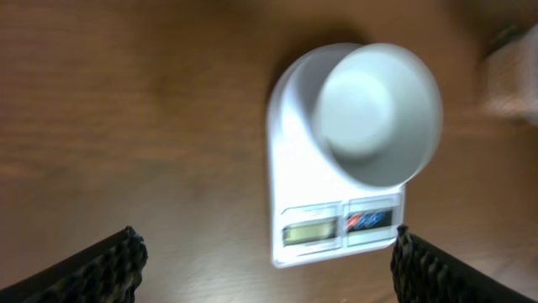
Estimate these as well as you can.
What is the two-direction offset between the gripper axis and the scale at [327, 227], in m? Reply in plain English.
The gripper should go 0.060 m right and 0.129 m down.
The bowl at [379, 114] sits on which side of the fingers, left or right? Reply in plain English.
right
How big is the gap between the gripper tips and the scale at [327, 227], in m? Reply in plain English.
About 0.211 m.
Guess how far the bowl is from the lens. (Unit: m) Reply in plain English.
The bowl sits about 0.279 m away.
